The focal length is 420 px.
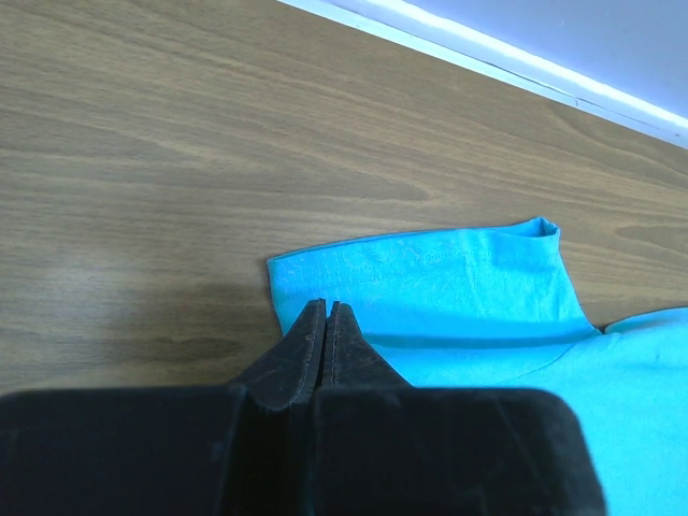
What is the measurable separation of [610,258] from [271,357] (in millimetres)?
259

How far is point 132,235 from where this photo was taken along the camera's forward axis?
6.20 inches

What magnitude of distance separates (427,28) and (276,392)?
211mm

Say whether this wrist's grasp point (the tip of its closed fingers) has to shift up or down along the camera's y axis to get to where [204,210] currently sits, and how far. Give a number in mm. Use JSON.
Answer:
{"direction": "up", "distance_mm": 38}

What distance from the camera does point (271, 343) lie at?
179 millimetres

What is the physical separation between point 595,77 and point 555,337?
167 mm

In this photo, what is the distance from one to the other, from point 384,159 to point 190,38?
9.7cm

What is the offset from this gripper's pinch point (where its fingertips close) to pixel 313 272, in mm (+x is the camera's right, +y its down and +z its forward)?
(-9, -12, 35)

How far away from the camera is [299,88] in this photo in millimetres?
185

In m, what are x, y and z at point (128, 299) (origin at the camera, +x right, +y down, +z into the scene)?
(-0.082, 0.013, 0.157)

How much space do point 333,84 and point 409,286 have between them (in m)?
0.100

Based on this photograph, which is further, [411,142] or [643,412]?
[643,412]

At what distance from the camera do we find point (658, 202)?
29.2cm

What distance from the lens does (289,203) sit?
18.3 centimetres

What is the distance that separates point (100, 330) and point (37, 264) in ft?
0.101

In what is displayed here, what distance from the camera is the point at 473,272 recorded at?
21.8cm

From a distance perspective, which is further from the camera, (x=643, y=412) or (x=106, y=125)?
(x=643, y=412)

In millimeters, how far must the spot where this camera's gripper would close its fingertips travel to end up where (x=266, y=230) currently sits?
51

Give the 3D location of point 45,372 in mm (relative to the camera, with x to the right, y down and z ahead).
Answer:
(-106, 38, 146)

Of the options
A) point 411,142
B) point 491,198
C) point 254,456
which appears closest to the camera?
point 254,456

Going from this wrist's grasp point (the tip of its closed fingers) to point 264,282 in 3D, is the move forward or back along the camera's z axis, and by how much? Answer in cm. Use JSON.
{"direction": "forward", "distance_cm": 2.9}

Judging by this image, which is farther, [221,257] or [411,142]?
[411,142]

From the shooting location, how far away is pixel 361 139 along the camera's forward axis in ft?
0.647

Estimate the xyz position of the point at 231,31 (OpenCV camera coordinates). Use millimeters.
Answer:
(-48, -96, 173)

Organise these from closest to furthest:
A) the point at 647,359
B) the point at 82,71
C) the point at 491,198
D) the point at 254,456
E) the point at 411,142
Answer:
the point at 254,456
the point at 82,71
the point at 411,142
the point at 491,198
the point at 647,359

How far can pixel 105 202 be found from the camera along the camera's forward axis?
0.154 metres

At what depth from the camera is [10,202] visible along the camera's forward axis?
0.142 metres
